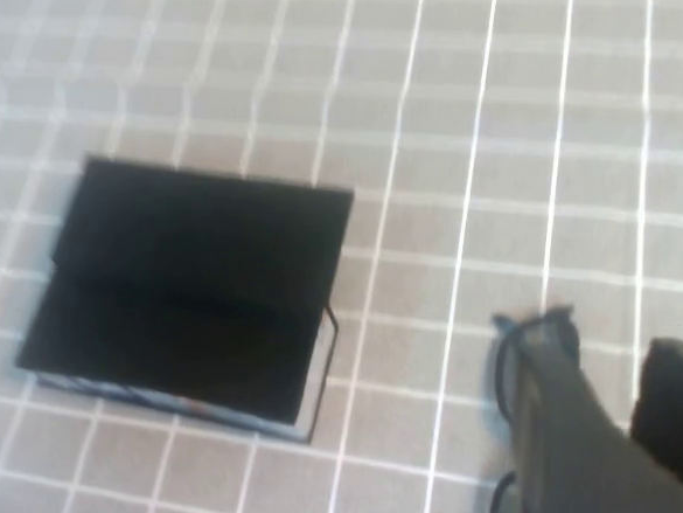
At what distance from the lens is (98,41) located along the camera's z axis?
21.47 inches

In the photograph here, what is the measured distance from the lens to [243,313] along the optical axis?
1.269 ft

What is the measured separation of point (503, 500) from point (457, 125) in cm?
23.0

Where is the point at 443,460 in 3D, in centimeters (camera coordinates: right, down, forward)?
(5.4, 10.9, 37.7)

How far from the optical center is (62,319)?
0.407 metres

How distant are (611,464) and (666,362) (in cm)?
3.8

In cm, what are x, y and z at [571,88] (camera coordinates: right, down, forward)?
(14.6, -10.7, 45.5)

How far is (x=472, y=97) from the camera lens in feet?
1.527

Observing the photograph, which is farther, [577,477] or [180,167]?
[180,167]

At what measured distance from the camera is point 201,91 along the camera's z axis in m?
0.509

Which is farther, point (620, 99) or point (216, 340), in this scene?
point (620, 99)

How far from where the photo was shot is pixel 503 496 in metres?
0.364

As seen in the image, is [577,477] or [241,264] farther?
[241,264]

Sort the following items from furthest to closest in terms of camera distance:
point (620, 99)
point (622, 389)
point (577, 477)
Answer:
point (620, 99) → point (622, 389) → point (577, 477)

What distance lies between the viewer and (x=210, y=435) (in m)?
0.403

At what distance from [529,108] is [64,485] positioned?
0.361 m

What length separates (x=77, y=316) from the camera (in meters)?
0.406

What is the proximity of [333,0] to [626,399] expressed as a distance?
336mm

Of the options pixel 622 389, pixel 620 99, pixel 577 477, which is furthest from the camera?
pixel 620 99

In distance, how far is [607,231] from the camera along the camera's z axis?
0.413 meters

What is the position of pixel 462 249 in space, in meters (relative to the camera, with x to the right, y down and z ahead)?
(0.073, -0.004, 0.425)

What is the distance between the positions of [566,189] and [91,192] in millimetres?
286

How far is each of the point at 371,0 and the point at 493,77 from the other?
111mm
